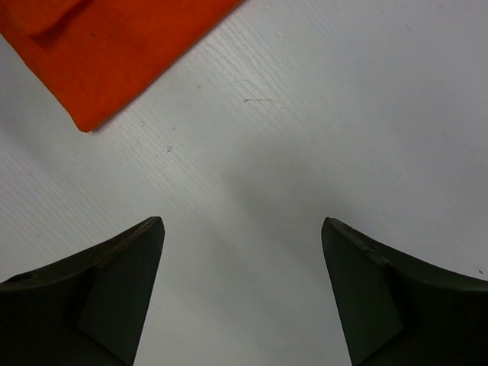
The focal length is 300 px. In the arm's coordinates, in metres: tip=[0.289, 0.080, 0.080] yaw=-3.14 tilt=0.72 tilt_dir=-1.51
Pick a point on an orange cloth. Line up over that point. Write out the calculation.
Orange cloth: at (97, 52)
Where the gripper would land: (248, 195)
Error right in the image ~ -0.108 m
Error up in the image ~ 0.104 m
Image right, in the arm's axes = (cos(yaw), sin(yaw)) = (cos(-3.14), sin(-3.14)) = (-1.000, -0.002)
Image up, in the arm's axes = (-sin(yaw), cos(yaw)) = (0.002, -1.000)
Move = error right * image right + error up * image up = -0.108 * (-1.000, -0.002) + 0.104 * (0.002, -1.000) = (0.108, -0.104) m
Goal = tip + move = (0.289, 0.080) + (0.108, -0.104) = (0.397, -0.024) m
Length of the move = sqrt(0.108**2 + (-0.104)**2) = 0.150 m
Lined up already (within 0.02 m)? 0.150 >= 0.02, so no
